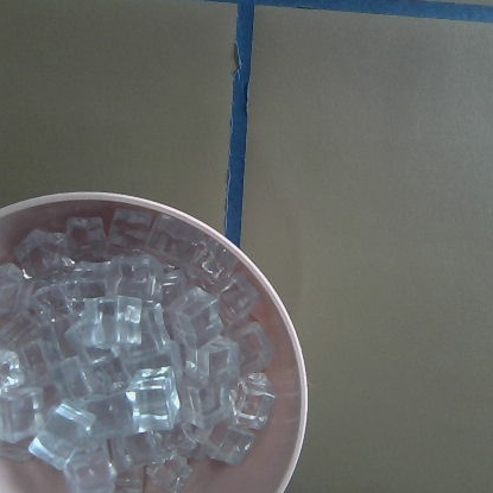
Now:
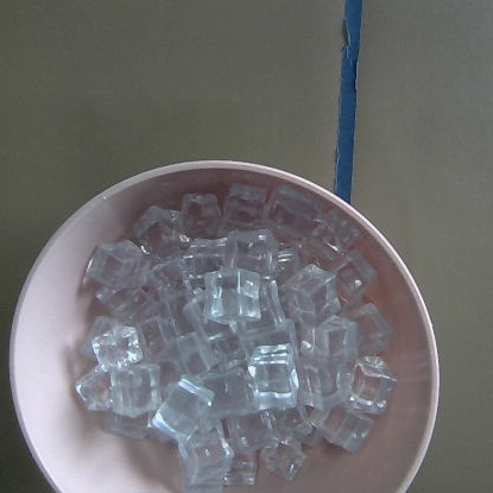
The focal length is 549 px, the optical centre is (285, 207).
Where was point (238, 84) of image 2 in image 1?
[129, 104]
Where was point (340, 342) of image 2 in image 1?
[223, 362]
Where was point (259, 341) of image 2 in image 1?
[143, 363]
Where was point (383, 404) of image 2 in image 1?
[264, 418]
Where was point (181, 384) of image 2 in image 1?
[59, 410]
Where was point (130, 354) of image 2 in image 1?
[9, 379]
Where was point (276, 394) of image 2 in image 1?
[156, 417]
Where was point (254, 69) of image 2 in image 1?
[146, 89]
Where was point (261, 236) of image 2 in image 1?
[146, 261]
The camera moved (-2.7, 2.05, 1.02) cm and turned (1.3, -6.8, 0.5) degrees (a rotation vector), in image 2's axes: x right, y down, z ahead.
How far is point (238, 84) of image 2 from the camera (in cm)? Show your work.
In image 1: (129, 104)
Lens distortion: small
Without the rotation = (129, 104) rotated by (-1.3, 6.8, -0.5) degrees = (197, 120)
Disparity in x = 197 - 238 = -41 px
Pixels from centre = 197 - 285 = -88 px
Depth = (focal length · move right - pixels from centre · move ahead) / disparity = (549 · (-2.7) - (-88) · 1.02) / (-41) = (-1482.3 - (-89.76)) / (-41) = -1392.54 / (-41) = 34.0 cm
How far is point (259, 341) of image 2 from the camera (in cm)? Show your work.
In image 1: (143, 363)
Lens distortion: small
Without the rotation = (143, 363) rotated by (-1.3, 6.8, -0.5) degrees = (211, 374)
Disparity in x = 211 - 259 = -48 px
Pixels from centre = 211 - 285 = -74 px
Depth = (focal length · move right - pixels from centre · move ahead) / disparity = (549 · (-2.7) - (-74) · 1.02) / (-48) = (-1482.3 - (-75.48)) / (-48) = -1406.82 / (-48) = 29.3 cm
